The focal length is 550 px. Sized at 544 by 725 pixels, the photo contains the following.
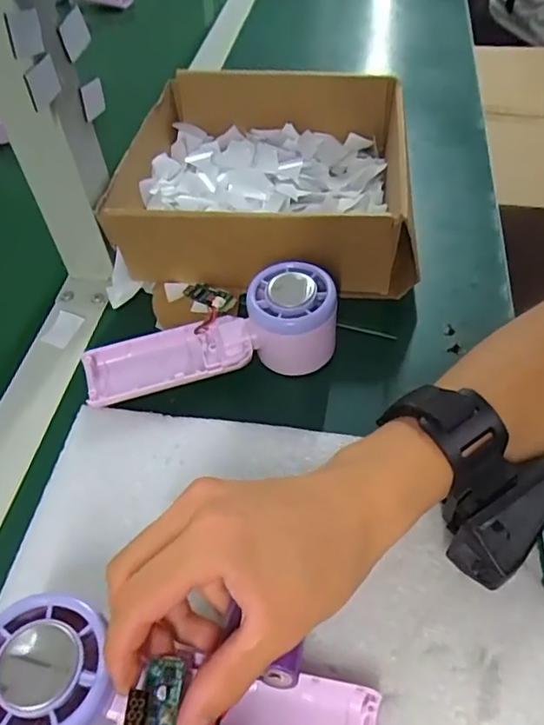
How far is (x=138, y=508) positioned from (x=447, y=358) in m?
0.223

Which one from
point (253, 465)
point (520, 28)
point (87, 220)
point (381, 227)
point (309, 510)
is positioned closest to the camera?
point (309, 510)

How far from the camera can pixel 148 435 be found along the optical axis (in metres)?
0.337

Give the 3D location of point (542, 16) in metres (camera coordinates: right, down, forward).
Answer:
(0.505, -0.645, 1.030)

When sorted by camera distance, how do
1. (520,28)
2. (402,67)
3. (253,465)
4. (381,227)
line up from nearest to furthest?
(253,465)
(381,227)
(402,67)
(520,28)

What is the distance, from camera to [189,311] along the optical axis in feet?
1.333

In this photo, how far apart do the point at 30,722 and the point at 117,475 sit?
0.449ft

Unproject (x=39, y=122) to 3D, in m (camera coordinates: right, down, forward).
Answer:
(-0.143, -0.147, 0.338)

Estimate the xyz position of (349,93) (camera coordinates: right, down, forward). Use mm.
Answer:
(69, -237, 487)

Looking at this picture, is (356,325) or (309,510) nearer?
(309,510)

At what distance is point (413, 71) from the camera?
24.42 inches

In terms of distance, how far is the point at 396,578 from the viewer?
27.9cm

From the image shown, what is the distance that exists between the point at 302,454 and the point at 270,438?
0.021 metres

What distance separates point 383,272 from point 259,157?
0.182 metres

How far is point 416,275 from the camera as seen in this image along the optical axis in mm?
390

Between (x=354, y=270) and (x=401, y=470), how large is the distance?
0.177 metres

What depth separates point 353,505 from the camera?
243 millimetres

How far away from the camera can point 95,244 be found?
1.358 feet

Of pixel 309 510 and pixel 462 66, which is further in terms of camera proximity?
pixel 462 66

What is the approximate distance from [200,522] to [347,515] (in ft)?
0.222

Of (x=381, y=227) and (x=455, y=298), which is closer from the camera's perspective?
(x=381, y=227)

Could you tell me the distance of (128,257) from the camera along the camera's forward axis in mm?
410

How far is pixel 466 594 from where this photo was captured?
0.898ft
